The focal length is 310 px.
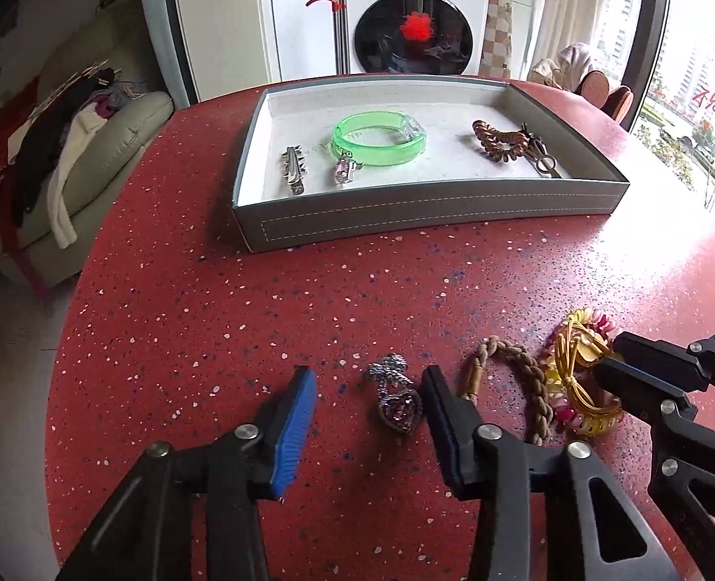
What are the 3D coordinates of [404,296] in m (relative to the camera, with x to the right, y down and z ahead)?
(0.023, 0.003, 0.152)

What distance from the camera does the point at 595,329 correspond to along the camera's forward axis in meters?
0.133

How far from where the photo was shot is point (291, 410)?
0.088 metres

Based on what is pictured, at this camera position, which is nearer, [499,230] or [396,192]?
[396,192]

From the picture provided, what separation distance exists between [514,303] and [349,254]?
0.094 metres

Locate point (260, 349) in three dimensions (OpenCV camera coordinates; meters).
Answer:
(-0.046, 0.028, 0.139)

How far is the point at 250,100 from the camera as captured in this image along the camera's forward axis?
0.338m

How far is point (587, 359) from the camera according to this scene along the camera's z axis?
4.72 inches

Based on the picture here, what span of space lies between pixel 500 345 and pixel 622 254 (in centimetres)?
15.0

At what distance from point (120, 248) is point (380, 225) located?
0.205m

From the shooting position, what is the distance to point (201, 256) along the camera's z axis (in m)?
0.176

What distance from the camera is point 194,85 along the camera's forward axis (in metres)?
0.745

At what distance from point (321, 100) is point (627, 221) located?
32.5cm

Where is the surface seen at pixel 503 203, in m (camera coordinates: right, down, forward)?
(0.089, -0.054, 0.168)

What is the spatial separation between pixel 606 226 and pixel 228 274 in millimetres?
279

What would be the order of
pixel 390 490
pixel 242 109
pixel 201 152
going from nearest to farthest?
pixel 390 490
pixel 201 152
pixel 242 109

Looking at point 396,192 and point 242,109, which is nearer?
point 396,192

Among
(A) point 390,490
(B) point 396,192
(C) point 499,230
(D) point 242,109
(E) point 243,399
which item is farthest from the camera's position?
(D) point 242,109

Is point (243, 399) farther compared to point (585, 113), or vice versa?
point (585, 113)

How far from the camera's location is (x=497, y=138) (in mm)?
230

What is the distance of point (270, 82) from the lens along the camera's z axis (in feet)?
2.678

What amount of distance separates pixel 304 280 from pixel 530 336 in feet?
0.398

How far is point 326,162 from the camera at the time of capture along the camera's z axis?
21.7 centimetres
